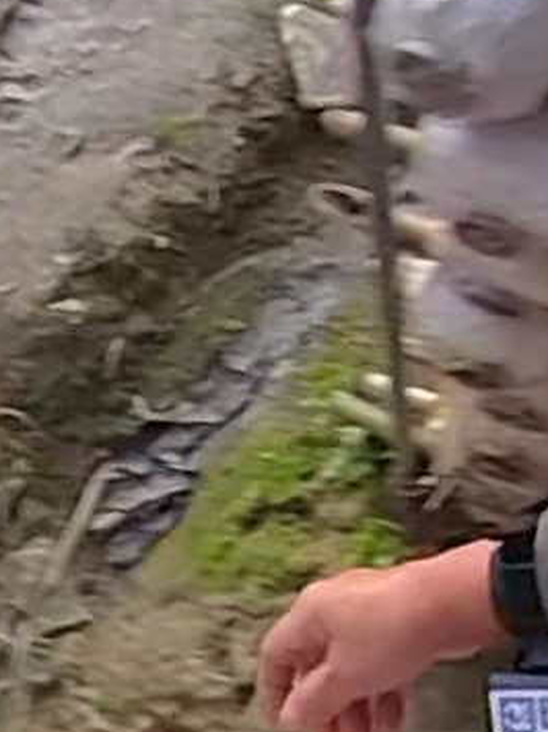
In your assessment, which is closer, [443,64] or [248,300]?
[443,64]

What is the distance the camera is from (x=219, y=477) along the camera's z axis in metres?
1.65

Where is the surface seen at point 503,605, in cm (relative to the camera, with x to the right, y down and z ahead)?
(9.7, 10.0, 55.0)

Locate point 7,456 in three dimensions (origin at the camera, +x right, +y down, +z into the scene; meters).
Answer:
(-0.333, 0.112, 1.594)

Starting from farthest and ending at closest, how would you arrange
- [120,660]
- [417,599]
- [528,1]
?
[120,660], [528,1], [417,599]

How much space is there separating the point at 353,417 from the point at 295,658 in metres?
0.87

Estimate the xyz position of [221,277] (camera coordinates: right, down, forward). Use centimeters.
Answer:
(-7.5, -12.6, 180.3)

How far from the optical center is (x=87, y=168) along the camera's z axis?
5.818ft

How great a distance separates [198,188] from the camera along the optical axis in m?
1.80

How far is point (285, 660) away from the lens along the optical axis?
2.096ft

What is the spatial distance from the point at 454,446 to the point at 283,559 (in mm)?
277

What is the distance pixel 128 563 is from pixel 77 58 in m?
0.78

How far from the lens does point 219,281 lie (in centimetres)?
180.0

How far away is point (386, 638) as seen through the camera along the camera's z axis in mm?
583

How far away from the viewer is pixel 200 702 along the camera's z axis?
4.785 feet

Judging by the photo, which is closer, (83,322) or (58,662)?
(58,662)

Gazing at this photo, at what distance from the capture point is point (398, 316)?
4.107 feet

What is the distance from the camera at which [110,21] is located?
76.13 inches

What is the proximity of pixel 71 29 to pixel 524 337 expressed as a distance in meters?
1.09

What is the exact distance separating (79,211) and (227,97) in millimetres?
302

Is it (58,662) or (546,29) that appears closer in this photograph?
(546,29)

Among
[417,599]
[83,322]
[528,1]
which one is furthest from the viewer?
[83,322]

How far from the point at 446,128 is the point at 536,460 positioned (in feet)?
1.52
